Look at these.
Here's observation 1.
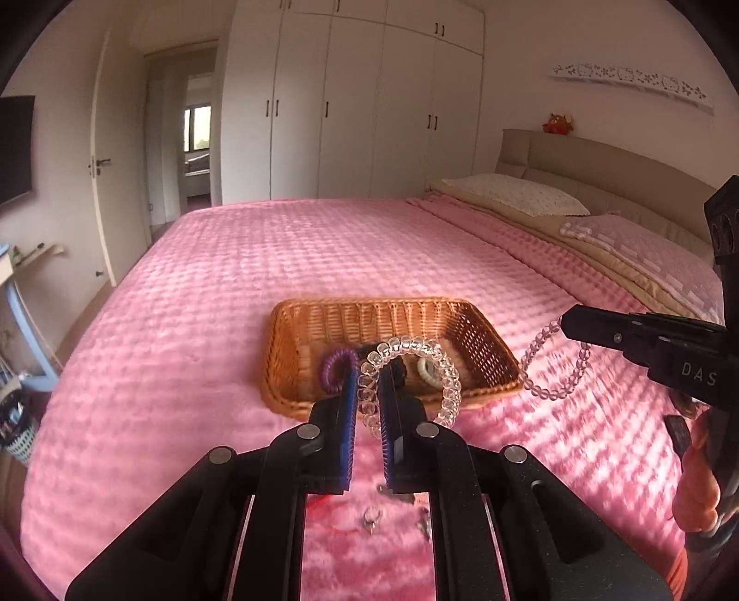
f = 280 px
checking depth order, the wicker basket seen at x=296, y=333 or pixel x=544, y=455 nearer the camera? pixel x=544, y=455
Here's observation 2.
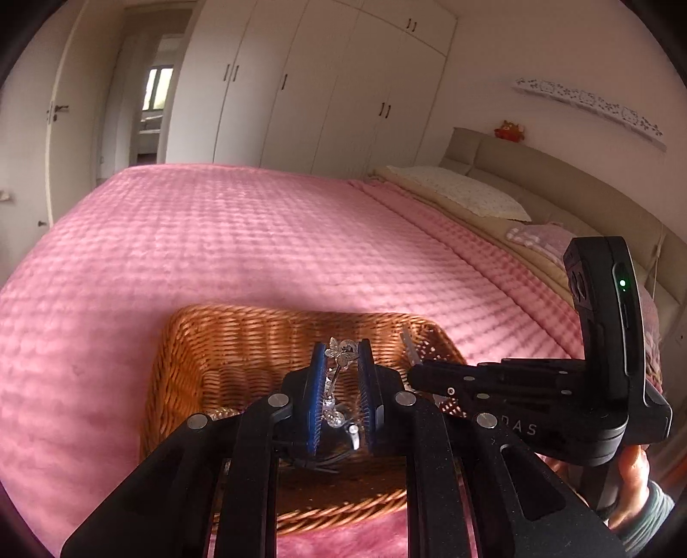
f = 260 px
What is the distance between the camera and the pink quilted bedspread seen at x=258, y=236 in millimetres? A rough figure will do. 497
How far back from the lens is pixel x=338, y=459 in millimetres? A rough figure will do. 164
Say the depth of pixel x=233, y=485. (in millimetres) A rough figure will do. 44
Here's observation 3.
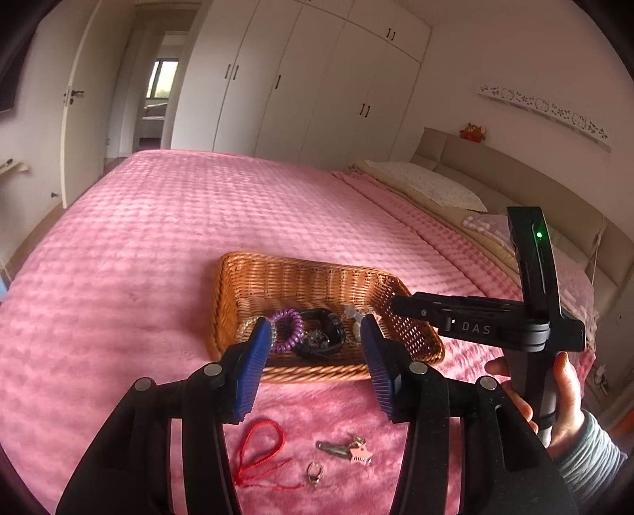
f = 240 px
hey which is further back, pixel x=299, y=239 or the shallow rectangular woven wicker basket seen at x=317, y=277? pixel x=299, y=239
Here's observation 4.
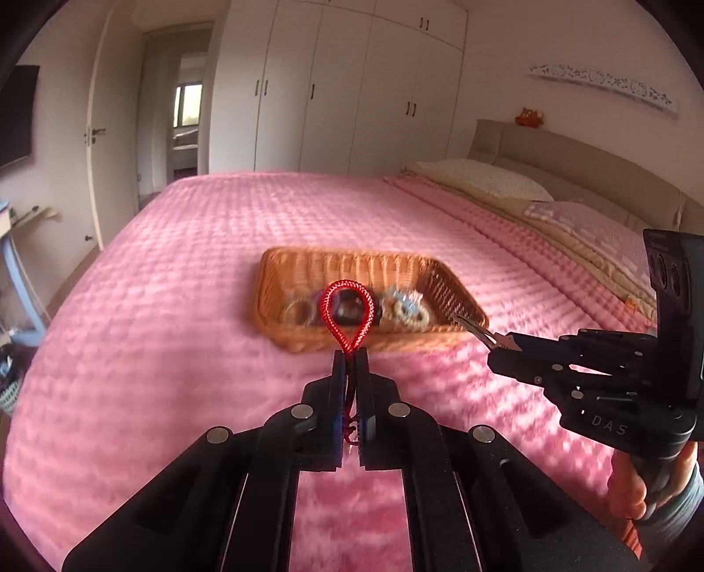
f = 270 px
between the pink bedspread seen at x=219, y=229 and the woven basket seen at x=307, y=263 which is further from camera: pink bedspread
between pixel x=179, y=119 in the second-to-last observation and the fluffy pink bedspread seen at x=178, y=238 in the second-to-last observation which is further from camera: pixel x=179, y=119 in the second-to-last observation
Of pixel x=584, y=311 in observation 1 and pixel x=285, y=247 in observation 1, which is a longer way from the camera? pixel x=285, y=247 in observation 1
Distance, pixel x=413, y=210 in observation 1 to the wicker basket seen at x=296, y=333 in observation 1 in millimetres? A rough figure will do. 1023
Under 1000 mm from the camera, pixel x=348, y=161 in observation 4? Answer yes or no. no
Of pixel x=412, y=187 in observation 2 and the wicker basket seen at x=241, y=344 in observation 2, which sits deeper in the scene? pixel x=412, y=187 in observation 2
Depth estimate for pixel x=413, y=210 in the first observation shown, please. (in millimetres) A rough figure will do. 1238
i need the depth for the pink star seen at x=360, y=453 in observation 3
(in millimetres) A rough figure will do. 185
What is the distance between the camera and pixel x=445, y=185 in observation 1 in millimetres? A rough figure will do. 1465
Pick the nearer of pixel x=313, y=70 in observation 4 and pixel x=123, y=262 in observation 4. pixel x=123, y=262 in observation 4
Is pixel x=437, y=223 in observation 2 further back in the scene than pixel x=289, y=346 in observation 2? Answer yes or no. yes
